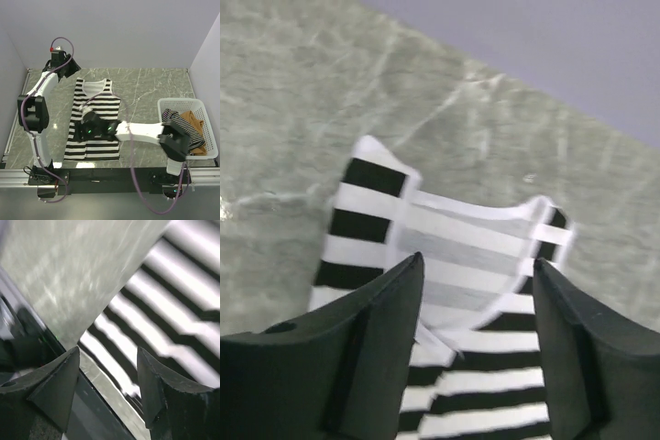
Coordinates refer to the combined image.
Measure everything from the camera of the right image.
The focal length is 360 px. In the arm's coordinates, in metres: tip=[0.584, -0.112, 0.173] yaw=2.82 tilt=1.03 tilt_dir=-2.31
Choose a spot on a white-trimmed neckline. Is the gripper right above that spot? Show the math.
White-trimmed neckline: pixel (466, 248)
Going straight down, the gripper lands at: (370, 246)
Offset right in the picture: about 0.086 m
Offset up in the picture: about -0.003 m
Picture right, in the arm's axes = (cos(yaw), sin(yaw)) = (cos(2.82), sin(2.82)) = (-0.949, 0.316)
Picture up, in the arm's axes = (-sin(yaw), cos(yaw)) = (-0.316, -0.949)
Move = offset right * picture right + offset up * picture up = 0.086 * (-0.949, 0.316) + (-0.003) * (-0.316, -0.949) = (-0.081, 0.030) m
New position = tip + move = (0.584, -0.112) + (-0.081, 0.030) = (0.503, -0.082) m
Distance to move = sqrt((-0.081)^2 + 0.030^2) = 0.086 m
Lined up (within 0.02 m)? 0.086 >= 0.02, so no
